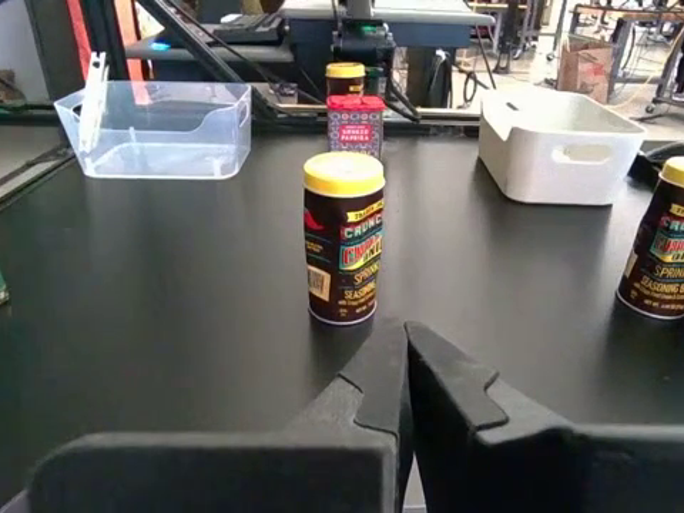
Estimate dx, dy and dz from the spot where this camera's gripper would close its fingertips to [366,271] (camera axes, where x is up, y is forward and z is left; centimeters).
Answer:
(0.9, 20.3, -0.2)

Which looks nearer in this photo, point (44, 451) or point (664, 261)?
point (44, 451)

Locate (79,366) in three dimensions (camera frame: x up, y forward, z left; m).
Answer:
(-0.069, 0.293, 0.164)

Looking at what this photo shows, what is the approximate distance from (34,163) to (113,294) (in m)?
0.351

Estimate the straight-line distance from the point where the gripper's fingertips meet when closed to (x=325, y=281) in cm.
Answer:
20.7

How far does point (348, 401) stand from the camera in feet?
0.216

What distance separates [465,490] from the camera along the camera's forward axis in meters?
0.062

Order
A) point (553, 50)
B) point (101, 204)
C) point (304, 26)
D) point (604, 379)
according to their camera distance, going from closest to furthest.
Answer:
1. point (604, 379)
2. point (101, 204)
3. point (304, 26)
4. point (553, 50)

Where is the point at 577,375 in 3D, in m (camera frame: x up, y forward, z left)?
(-0.076, 0.289, -0.151)

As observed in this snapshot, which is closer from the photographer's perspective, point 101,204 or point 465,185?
point 101,204

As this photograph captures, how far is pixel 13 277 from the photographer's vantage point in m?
0.379

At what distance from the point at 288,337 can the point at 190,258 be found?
0.141m

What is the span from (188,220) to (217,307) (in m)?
0.157

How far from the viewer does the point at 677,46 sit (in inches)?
141.68

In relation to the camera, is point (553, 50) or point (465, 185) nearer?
point (465, 185)

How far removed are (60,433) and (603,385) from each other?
316 millimetres

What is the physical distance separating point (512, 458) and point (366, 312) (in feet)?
0.945

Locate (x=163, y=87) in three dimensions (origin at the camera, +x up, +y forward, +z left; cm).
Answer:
(23.7, 65.9, 25.1)

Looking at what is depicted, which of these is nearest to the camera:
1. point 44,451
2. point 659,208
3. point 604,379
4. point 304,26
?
point 44,451

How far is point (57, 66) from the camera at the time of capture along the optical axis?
249.7cm

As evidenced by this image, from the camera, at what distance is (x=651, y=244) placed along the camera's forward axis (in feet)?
1.077

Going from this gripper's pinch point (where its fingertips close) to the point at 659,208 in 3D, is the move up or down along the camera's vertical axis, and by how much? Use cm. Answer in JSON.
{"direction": "up", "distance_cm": 5.4}

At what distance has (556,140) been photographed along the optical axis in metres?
0.470

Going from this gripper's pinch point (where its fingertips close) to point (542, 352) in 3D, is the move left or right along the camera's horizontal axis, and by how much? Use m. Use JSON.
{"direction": "right", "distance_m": 0.121}

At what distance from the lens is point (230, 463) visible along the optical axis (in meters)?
0.035

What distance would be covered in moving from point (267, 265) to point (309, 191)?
5.20 inches

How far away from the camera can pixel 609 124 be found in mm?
563
